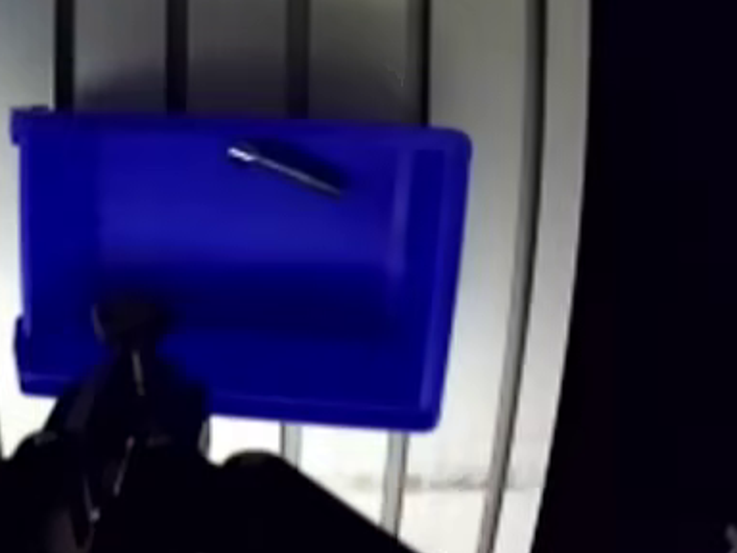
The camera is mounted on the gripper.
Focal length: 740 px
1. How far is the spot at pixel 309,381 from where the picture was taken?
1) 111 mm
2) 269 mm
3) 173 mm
2
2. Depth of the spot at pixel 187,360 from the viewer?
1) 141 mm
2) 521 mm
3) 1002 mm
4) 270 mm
4
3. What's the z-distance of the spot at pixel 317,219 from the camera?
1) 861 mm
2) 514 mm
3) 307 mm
3
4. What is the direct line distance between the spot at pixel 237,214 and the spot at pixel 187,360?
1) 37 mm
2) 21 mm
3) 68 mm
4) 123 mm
3
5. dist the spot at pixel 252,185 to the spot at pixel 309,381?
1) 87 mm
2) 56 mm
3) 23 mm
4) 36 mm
1
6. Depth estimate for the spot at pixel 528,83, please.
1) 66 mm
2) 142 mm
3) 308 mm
3
